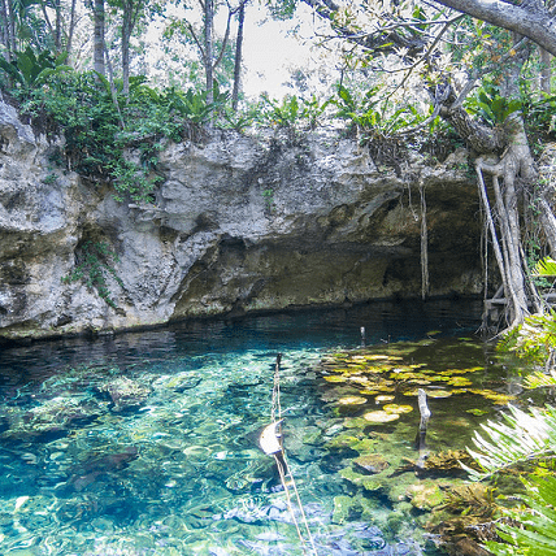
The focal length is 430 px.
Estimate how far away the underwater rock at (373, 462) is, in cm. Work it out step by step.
Edge pixels: (355, 464), (386, 460)
Real span ≈ 27.7 cm
Apparent span = √((386 - 355)² + (464 - 460)²) = 31 px
Distance from the camera = focal length × real span / apparent span = 430 × 27.7 / 31 = 384.2 cm
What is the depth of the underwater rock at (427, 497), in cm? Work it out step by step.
Edge pixels: (406, 495), (444, 495)
Real span ≈ 29.1 cm
Apparent span = 444 - 406 = 38 px
Distance from the camera = focal length × real span / apparent span = 430 × 29.1 / 38 = 329.3 cm
